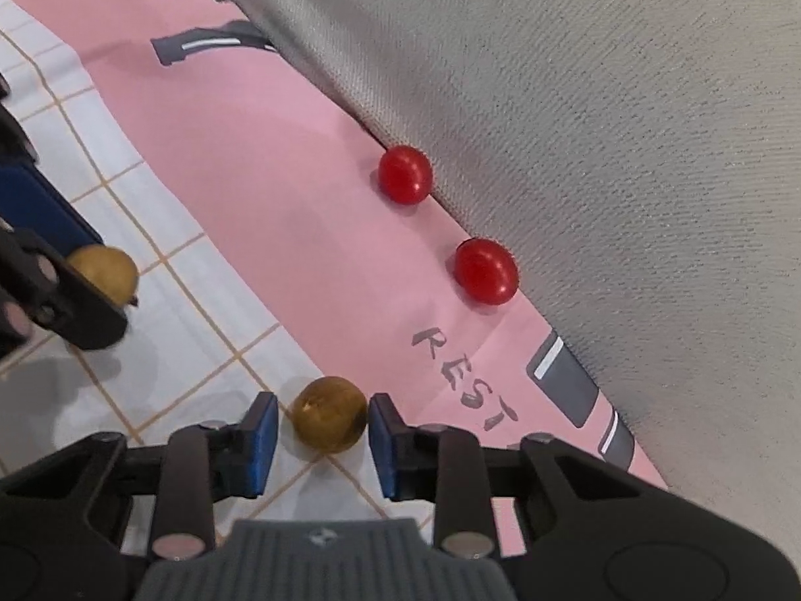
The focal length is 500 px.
To fit around the red tomato near (483, 267), the fingers should spread 3.1cm.
